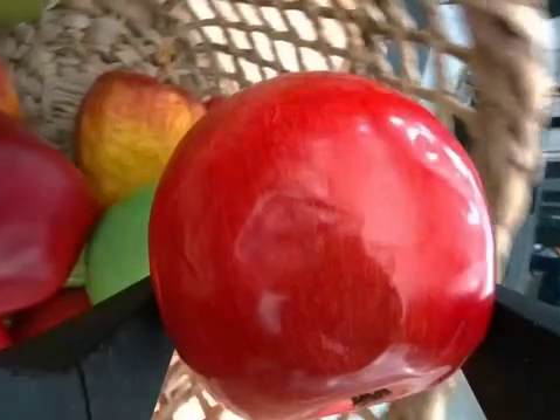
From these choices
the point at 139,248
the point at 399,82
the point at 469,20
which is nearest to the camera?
the point at 469,20

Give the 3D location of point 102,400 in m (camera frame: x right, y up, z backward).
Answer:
(-0.030, -0.032, -0.063)

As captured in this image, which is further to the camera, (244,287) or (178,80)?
(178,80)

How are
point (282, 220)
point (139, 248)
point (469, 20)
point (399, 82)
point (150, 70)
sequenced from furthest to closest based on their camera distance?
point (150, 70) > point (399, 82) > point (139, 248) > point (469, 20) > point (282, 220)

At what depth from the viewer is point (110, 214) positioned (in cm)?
16.4

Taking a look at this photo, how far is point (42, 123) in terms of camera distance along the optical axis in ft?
0.72

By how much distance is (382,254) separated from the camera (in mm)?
67

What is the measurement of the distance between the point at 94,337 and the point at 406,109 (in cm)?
7.0

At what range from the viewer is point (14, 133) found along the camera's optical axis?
0.437 feet

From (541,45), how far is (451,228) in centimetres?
7.8

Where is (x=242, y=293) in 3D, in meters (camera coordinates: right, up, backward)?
(-0.007, -0.015, -0.068)

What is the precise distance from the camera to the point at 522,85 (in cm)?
11.9

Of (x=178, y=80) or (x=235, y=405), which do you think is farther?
(x=178, y=80)

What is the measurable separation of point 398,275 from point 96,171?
0.572ft

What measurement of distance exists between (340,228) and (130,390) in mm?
51

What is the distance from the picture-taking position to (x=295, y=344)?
6.8cm

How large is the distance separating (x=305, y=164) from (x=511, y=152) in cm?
10.3

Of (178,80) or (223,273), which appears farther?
(178,80)

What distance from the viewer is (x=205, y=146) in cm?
7.3

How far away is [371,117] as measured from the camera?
0.07 m

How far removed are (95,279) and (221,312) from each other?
0.10m

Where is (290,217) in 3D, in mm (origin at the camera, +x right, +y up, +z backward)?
(2, -1, -67)

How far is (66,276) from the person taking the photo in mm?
146
